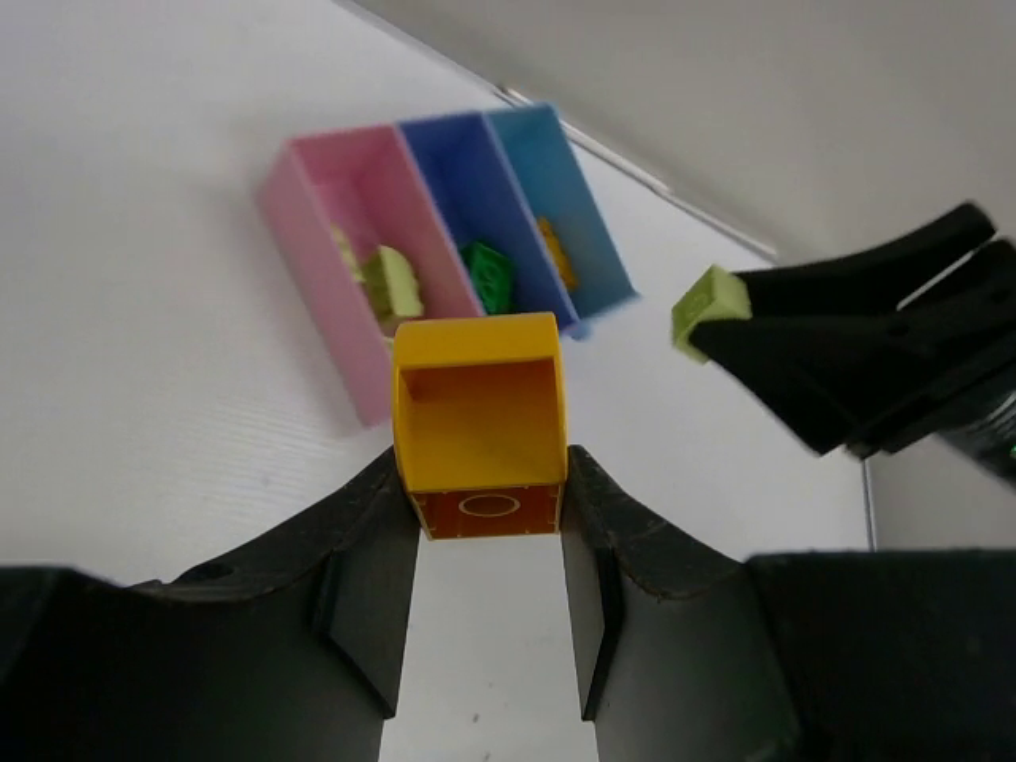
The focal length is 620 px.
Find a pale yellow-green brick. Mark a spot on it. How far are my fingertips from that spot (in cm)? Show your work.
Where the fingertips would meet: pixel (488, 457), depth ≈ 14.9 cm
Pale yellow-green brick: pixel (718, 297), depth ≈ 27.7 cm
Forward = object depth − fingertip depth = 27.7 − 14.9 = 12.8 cm
Right of the fingertips ≈ 9.8 cm
Down from the fingertips ≈ -5.8 cm
Straight-line distance = √(forward² + right² + down²) = √(12.8² + 9.8² + (-5.8)²) = 17.1 cm
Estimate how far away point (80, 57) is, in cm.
35.1
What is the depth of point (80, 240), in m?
0.331
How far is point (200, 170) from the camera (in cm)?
37.7
